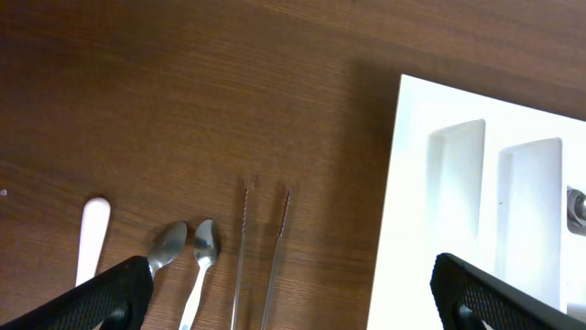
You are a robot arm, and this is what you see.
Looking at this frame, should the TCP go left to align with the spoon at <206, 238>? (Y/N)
Y
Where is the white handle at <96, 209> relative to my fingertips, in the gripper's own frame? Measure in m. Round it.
It's 0.18 meters to the left, 0.08 meters down and 0.15 meters forward.
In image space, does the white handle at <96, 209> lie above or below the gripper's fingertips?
In the image, the white handle at <96, 209> is above the gripper's fingertips.
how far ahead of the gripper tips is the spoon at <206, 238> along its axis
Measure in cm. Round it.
Close to 15 centimeters.
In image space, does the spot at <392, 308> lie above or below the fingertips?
The spot at <392, 308> appears below the fingertips in the shot.
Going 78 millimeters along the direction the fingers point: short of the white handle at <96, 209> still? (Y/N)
Y
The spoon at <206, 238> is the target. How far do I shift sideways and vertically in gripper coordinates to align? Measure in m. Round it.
Aligning the claw with the spoon at <206, 238> in the end effector's frame takes 0.08 meters to the left and 0.11 meters down.
